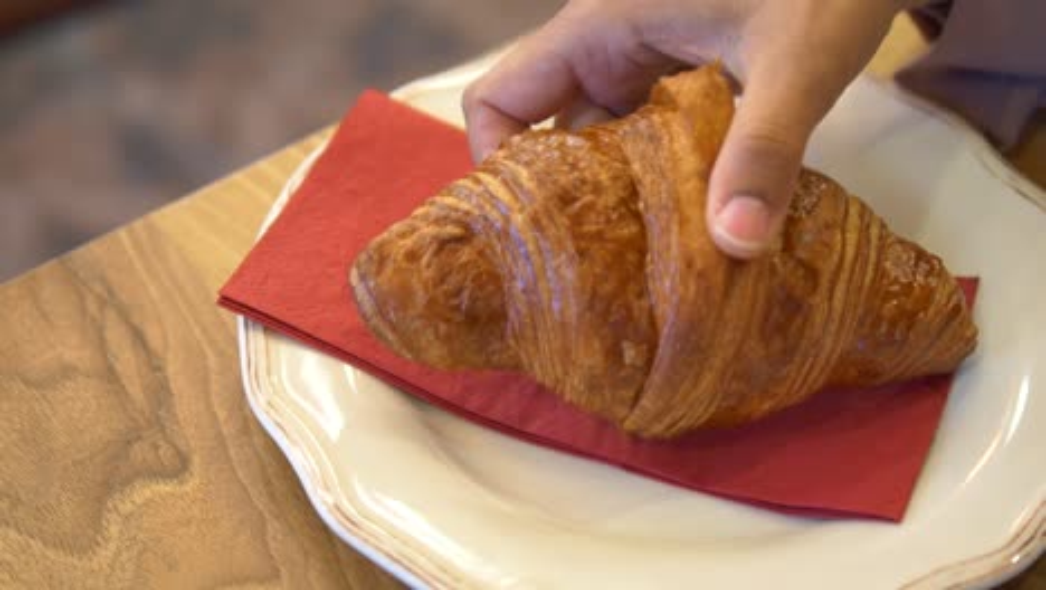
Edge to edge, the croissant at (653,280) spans 8.4 cm.
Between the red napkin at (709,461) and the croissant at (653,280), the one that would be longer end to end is the red napkin.
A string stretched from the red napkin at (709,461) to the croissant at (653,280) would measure 5.3 cm.
